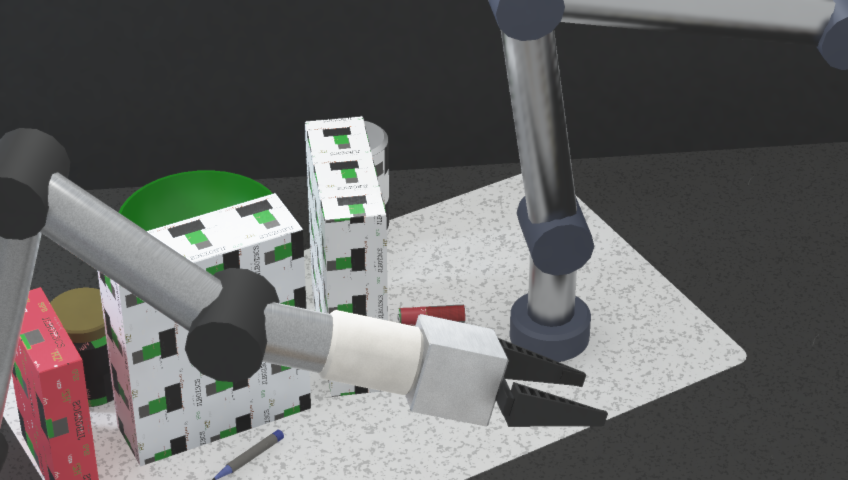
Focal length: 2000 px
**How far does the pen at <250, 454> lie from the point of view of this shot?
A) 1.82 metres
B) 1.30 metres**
A)

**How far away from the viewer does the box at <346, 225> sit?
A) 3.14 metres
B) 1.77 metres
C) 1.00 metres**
B)

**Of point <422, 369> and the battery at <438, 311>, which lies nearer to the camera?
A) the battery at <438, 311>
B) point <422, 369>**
B)

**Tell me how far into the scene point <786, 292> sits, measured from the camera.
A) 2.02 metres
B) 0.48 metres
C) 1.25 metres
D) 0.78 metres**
A)

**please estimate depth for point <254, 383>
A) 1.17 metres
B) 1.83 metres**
B)

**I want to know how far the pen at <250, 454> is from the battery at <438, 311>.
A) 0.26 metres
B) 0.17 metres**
A)

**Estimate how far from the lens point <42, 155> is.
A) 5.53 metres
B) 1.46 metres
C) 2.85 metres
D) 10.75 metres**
B)

